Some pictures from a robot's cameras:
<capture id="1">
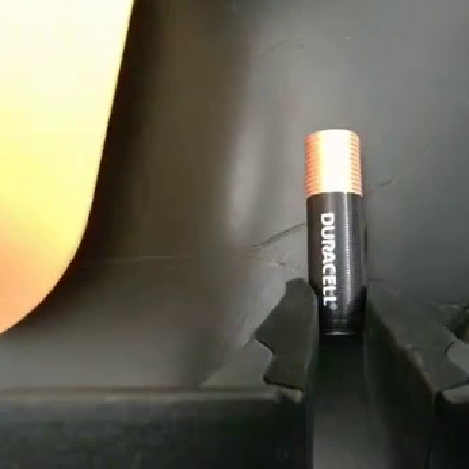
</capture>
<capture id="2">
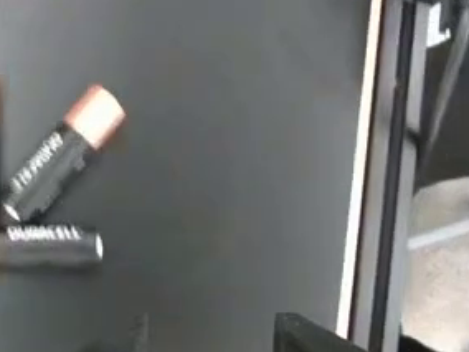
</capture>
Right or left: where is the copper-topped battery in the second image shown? Left
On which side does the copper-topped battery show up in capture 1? Right
